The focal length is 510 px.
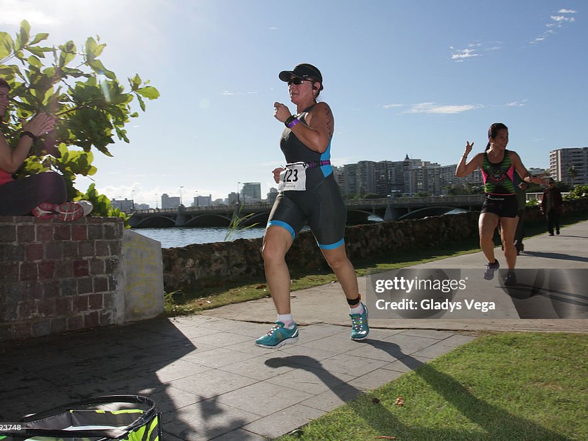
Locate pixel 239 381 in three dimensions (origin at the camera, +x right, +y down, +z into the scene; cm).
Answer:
(-32, 93, 299)

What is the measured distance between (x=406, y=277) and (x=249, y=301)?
241cm

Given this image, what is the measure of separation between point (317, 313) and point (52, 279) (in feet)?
7.82

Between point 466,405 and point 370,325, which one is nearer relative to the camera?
point 466,405

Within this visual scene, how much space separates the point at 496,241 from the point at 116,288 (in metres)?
10.6

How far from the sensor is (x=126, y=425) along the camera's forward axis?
1837 millimetres

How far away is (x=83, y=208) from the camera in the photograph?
14.6 feet

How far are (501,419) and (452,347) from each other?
1277mm

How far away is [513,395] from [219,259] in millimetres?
5356

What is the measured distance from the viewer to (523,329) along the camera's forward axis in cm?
387

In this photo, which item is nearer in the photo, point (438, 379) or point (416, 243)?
point (438, 379)

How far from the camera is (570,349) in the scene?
10.6ft

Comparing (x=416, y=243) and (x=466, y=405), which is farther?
(x=416, y=243)

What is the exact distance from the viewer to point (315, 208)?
12.4 feet

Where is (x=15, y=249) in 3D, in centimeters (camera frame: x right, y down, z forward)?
(-218, 23, 406)

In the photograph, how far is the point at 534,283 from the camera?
6.10 m

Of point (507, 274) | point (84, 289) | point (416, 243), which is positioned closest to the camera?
point (84, 289)

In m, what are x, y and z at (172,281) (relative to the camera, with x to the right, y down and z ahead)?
(-1.55, 0.79, 6.62)

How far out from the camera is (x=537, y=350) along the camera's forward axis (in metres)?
3.26

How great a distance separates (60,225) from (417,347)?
3.03m

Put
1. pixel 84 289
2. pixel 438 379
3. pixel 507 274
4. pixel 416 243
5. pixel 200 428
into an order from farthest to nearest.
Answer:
pixel 416 243, pixel 507 274, pixel 84 289, pixel 438 379, pixel 200 428

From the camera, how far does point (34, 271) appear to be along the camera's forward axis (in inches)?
164

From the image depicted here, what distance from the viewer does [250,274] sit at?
25.8ft
